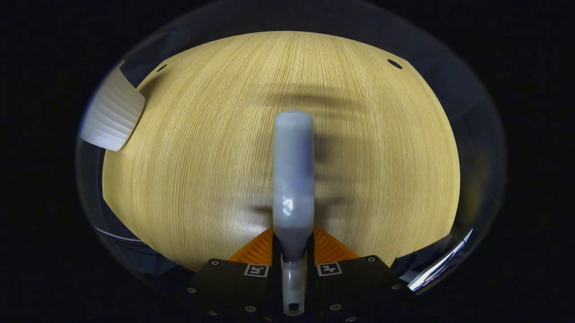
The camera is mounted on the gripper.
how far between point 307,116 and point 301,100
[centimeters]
Approx. 9.5 cm.
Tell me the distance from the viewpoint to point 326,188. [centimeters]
Approx. 16.3 cm.
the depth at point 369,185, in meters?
Approx. 0.164 m.
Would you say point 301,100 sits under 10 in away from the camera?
Yes.
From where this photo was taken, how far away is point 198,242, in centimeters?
Approx. 14.6 cm.
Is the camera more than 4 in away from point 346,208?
Yes.
